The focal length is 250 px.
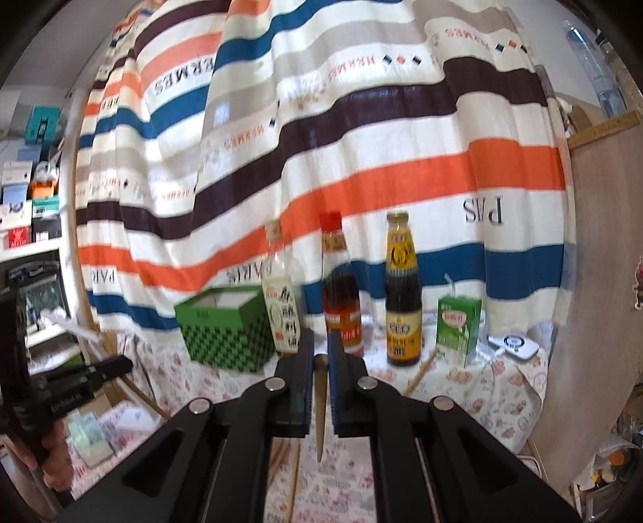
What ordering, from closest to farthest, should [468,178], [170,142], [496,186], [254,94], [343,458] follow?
[496,186]
[468,178]
[343,458]
[254,94]
[170,142]

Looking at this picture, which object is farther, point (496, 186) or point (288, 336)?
point (288, 336)

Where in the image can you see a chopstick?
(320, 410)

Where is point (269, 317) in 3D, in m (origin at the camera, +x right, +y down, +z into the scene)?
(-0.090, 0.082, 0.431)

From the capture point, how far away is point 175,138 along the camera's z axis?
1.356 ft

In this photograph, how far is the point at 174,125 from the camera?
39.9 centimetres

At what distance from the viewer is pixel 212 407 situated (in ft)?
0.212

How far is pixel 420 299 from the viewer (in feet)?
1.140

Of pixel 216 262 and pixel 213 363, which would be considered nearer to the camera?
pixel 213 363

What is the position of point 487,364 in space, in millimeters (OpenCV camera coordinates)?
(272, 150, 310)

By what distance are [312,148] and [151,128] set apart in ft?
1.569

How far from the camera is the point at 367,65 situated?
272 mm

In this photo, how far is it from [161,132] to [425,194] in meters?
0.563

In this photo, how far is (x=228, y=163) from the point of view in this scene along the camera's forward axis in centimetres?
39.1

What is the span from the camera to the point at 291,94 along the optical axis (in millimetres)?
339

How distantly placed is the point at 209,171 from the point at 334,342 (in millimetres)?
402

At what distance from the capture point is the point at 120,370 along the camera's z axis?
165mm

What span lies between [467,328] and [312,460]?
1.109 feet
